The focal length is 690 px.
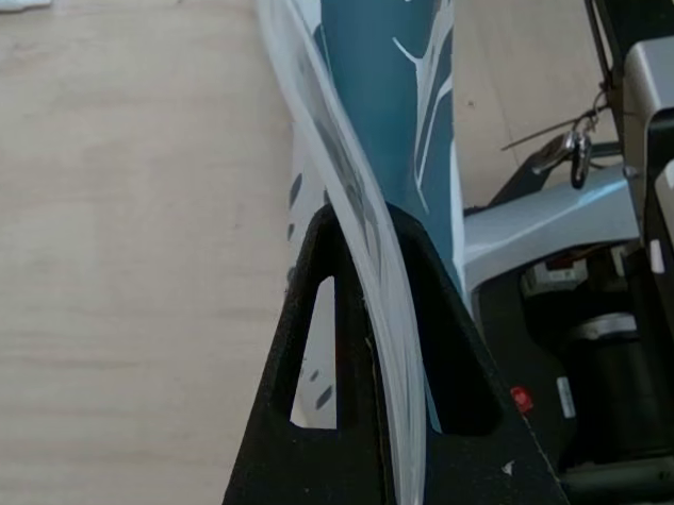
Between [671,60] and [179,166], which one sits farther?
[671,60]

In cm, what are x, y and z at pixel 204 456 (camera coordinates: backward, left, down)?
(-22.9, 4.4, 6.8)

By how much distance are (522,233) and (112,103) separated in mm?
590

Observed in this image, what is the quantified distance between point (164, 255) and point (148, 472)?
0.077 metres

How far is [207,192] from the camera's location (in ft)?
0.864

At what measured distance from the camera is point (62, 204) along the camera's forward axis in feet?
0.856

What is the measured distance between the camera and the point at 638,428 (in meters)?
0.717

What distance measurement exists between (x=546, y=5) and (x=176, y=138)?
1.091m

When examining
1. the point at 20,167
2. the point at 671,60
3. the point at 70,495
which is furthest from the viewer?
the point at 671,60

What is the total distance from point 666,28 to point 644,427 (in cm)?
42.3

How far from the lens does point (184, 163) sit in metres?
0.268

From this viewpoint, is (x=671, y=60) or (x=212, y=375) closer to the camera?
(x=212, y=375)

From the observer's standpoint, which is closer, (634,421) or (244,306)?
(244,306)

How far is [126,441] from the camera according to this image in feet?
0.754

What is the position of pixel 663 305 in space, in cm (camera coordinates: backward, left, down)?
(-46.2, -21.3, 3.5)

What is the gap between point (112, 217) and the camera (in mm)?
259

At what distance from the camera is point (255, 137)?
0.273m

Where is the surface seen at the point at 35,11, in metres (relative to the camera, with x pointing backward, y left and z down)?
(-0.293, 0.132, -0.106)

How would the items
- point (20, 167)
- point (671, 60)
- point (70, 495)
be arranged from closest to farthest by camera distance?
point (70, 495)
point (20, 167)
point (671, 60)

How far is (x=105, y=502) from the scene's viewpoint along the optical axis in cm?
22.3

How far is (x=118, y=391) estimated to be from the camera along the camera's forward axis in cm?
23.6

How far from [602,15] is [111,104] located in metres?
0.355

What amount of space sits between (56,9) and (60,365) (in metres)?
0.158
